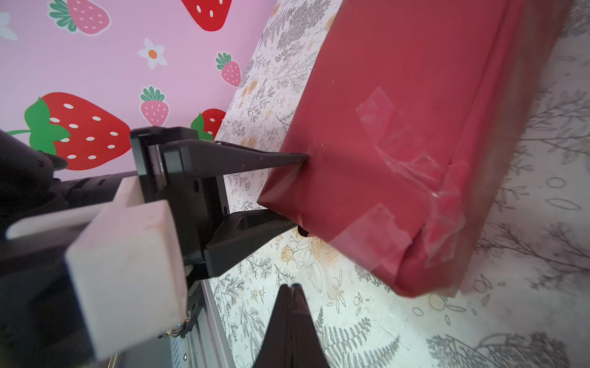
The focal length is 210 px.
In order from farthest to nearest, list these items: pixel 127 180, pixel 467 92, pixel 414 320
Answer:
pixel 414 320, pixel 127 180, pixel 467 92

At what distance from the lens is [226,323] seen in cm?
28.4

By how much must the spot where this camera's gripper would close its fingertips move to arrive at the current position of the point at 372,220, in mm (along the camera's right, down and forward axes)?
(39, -32, 2)

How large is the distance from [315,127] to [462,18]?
94mm

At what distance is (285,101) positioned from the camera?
1.202 ft

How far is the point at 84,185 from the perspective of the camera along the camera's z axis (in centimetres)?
13.8

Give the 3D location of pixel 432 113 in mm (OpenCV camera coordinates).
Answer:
(65, -28, 95)

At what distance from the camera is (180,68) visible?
1.867 ft

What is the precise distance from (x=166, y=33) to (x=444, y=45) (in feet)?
2.148

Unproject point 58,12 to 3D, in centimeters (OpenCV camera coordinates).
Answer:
(-48.8, -32.6, 43.0)

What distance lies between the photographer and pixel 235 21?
60.8cm

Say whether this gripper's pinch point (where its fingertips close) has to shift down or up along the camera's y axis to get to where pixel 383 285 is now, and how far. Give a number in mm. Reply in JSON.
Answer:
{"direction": "down", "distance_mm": 27}

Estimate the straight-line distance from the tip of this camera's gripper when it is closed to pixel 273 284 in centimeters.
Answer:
16.4

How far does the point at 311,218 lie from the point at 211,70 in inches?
25.01

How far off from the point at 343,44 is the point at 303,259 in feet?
0.629

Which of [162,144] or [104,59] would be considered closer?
[162,144]

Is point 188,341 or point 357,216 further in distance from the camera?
point 188,341

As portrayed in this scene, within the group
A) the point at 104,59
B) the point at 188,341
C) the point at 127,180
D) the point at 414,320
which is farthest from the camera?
the point at 104,59

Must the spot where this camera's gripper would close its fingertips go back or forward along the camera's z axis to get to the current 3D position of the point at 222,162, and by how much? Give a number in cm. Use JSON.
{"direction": "forward", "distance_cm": 3.0}

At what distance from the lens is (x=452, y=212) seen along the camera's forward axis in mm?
82

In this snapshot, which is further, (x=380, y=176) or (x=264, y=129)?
(x=264, y=129)

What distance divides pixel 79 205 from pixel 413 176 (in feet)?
0.626

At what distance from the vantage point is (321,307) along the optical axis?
189 millimetres

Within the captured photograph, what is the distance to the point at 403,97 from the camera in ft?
0.358

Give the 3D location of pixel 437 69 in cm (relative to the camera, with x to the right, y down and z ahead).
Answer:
(7.0, -5.0, 9.9)

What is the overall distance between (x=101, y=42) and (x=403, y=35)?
2.144ft

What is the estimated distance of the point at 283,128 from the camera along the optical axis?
344 millimetres
